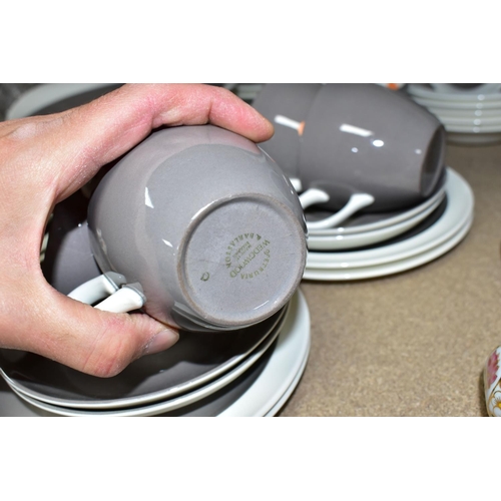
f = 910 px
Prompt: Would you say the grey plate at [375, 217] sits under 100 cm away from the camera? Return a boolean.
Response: true

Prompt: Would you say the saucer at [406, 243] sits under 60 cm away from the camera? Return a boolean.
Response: true

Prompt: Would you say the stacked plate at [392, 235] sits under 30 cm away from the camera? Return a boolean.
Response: false

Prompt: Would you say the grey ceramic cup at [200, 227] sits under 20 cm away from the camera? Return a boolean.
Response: false

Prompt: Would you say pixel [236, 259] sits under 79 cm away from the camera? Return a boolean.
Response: true

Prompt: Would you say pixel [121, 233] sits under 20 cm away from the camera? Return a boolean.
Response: false

